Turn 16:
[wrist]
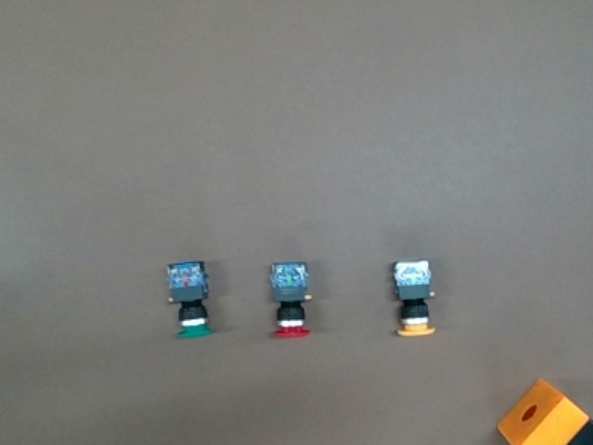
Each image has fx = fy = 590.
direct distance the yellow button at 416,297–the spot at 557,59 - 289 mm
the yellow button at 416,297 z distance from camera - 592 mm
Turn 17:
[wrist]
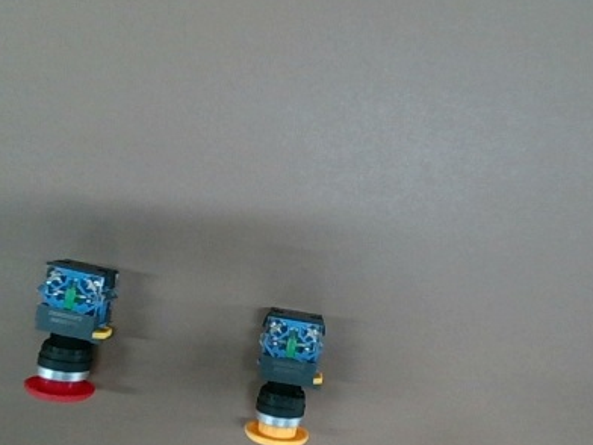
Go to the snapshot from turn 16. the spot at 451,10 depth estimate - 618 mm
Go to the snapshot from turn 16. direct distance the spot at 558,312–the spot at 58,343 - 545 mm
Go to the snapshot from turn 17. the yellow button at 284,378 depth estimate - 336 mm
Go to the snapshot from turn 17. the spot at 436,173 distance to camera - 355 mm
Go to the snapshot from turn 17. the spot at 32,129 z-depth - 357 mm
